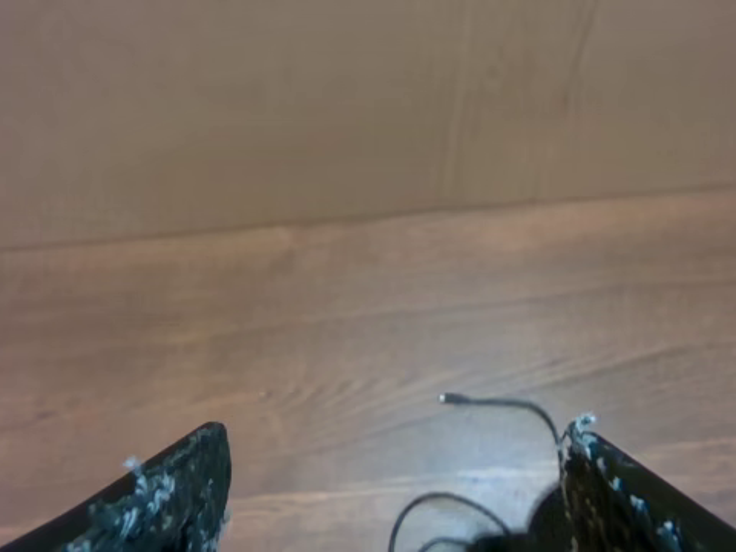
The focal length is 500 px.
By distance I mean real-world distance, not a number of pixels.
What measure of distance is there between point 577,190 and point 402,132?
30.1cm

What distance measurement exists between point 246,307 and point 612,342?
488 mm

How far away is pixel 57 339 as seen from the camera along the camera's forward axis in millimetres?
683

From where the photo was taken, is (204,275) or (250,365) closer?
(250,365)

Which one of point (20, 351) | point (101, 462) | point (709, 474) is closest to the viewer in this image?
point (709, 474)

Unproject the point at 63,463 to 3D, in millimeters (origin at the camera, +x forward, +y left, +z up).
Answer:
(595, 347, -215)

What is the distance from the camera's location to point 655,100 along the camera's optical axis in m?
0.606

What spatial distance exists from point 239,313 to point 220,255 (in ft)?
0.348

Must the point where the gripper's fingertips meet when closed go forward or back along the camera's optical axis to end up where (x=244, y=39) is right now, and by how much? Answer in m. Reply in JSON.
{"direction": "forward", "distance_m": 0.422}

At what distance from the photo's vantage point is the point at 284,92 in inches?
22.56

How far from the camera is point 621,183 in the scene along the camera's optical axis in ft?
2.402

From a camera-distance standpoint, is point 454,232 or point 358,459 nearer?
point 358,459

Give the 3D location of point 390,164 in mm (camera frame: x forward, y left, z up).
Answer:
(675, -31, 150)

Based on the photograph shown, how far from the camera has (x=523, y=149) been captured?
66.4 cm

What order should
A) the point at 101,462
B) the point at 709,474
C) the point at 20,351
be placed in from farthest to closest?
the point at 20,351
the point at 101,462
the point at 709,474

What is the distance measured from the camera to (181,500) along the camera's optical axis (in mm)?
78

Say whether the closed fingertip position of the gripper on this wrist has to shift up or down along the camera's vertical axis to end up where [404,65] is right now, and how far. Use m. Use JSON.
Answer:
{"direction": "up", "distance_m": 0.267}

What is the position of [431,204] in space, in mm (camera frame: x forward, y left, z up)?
(746, -97, 107)

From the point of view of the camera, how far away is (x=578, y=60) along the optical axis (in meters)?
0.553

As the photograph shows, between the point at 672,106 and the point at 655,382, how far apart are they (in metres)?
0.356

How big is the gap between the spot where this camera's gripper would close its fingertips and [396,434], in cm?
51.2

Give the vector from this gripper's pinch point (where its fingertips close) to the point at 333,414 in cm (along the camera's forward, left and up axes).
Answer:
(50.7, 4.7, -13.2)

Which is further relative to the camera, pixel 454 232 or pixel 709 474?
pixel 454 232

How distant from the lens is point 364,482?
0.558 meters

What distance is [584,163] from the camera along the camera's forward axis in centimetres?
69.4

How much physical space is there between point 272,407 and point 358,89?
0.388 meters

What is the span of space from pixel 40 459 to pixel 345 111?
1.764 feet
